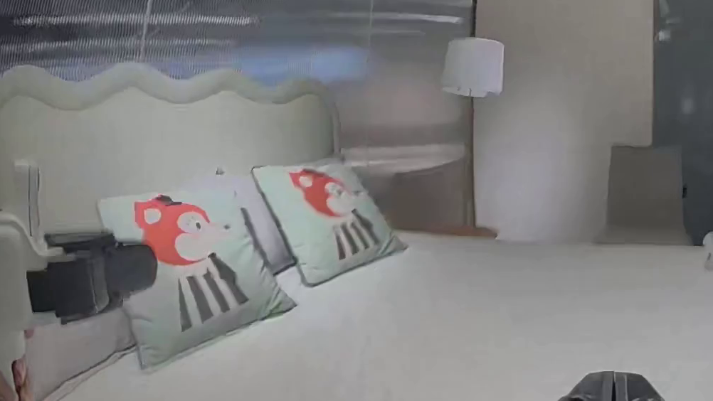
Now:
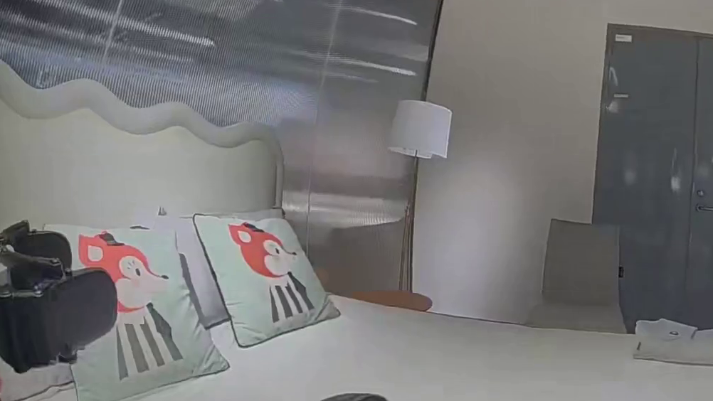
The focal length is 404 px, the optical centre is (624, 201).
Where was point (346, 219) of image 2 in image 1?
[407, 164]
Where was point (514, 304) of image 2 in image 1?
[580, 228]
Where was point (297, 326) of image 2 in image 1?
[364, 261]
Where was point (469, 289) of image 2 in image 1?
[535, 215]
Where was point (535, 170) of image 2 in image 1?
[592, 101]
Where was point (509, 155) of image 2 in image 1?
[564, 88]
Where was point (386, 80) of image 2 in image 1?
[432, 30]
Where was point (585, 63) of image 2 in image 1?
out of view
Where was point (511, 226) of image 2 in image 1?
[572, 158]
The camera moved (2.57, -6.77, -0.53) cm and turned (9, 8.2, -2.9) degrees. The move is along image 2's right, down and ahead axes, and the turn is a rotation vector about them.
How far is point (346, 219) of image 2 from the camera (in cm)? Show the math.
In image 1: (407, 164)
Lens distortion: too large to triangulate
Depth ≈ 198.4 cm
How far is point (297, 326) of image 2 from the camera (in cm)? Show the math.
In image 1: (364, 261)
Lens distortion: too large to triangulate
Depth ≈ 89.2 cm
